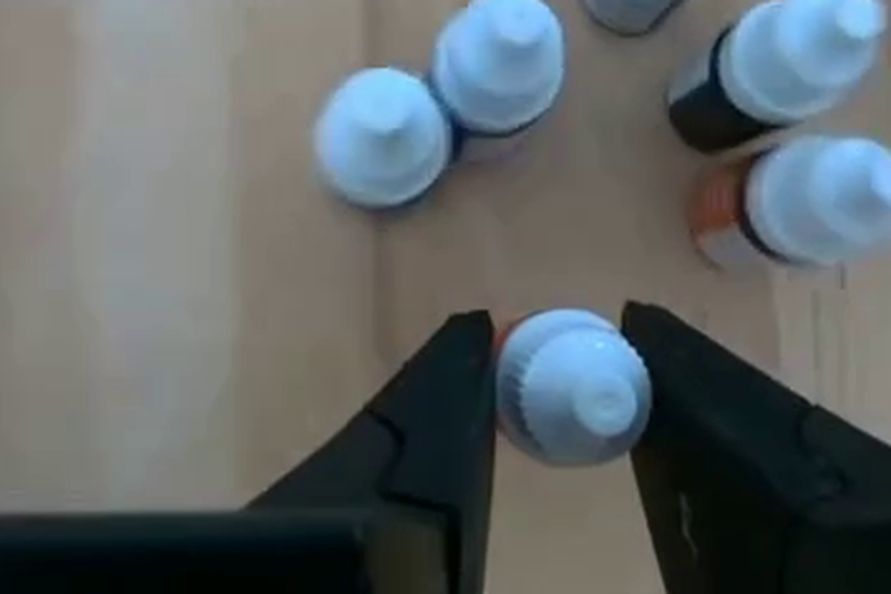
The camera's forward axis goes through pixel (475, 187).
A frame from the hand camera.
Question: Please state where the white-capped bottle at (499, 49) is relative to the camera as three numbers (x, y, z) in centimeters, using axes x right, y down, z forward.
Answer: [0.3, -1.7, 9.9]

